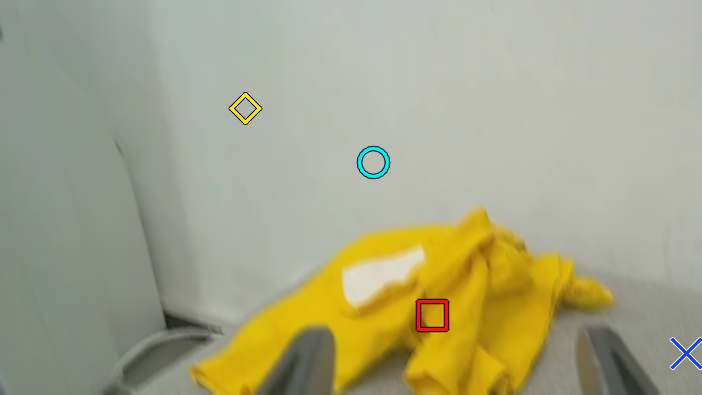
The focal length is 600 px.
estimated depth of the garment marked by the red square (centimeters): 37
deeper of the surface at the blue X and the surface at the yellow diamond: surface at the yellow diamond
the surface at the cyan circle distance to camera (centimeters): 79
